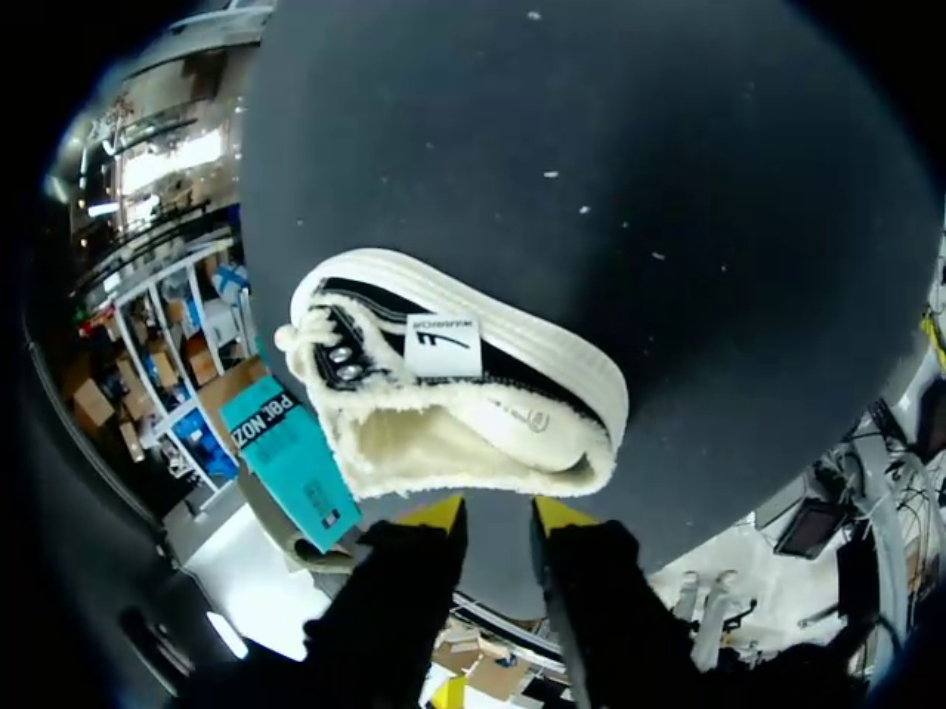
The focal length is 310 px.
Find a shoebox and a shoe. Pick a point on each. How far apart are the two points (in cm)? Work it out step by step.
Shoebox: at (281, 442), depth ≈ 40.9 cm
Shoe: at (470, 429), depth ≈ 18.8 cm
Gap in the image plane ≈ 33.7 cm
Depth gap = 40.9 − 18.8 = 22.1 cm
Distance = √(gap in the image plane² + depth gap²) = √(33.7² + 22.1²) = 40.3 cm
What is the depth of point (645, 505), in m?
0.191
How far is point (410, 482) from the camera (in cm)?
16.3
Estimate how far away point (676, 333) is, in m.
0.128
